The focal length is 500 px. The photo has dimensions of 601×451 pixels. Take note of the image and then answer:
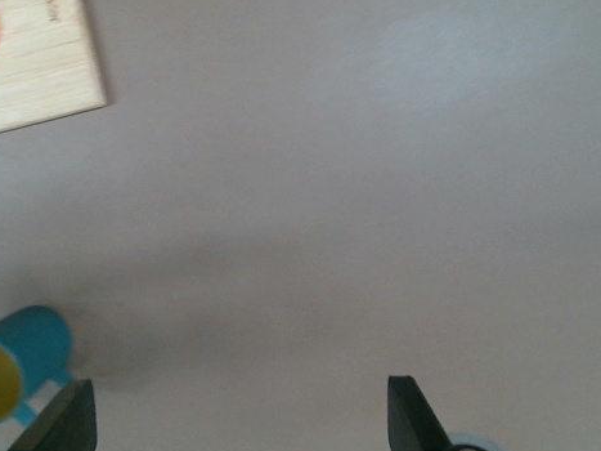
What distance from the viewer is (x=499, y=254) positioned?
0.490 meters

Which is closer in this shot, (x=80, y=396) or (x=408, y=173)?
(x=80, y=396)

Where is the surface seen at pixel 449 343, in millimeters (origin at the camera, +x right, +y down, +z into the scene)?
(147, 116, 505)

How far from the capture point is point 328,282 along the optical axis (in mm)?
500

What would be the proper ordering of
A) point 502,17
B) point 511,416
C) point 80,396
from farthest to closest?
point 511,416 → point 502,17 → point 80,396

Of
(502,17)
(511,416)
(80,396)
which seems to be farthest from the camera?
(511,416)

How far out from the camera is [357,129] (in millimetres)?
477

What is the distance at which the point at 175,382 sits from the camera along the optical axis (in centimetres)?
52.0

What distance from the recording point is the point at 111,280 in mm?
506

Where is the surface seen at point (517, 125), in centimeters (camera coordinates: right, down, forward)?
(20.3, -9.4, 47.2)

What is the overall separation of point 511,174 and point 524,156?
0.067 ft

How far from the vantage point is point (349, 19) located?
46.2 centimetres

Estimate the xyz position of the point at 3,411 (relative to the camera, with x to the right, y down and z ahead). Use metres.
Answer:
(-0.272, 0.170, 0.446)

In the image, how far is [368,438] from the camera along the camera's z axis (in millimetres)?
522

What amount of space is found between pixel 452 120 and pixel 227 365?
12.97 inches

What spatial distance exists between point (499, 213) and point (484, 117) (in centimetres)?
9.2

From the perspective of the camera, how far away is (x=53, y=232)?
0.500 meters

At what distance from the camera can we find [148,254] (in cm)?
50.1

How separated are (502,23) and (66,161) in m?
0.441

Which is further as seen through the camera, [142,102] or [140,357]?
[140,357]

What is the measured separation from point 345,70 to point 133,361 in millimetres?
366

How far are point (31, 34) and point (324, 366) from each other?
43.4cm

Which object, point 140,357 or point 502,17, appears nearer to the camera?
point 502,17
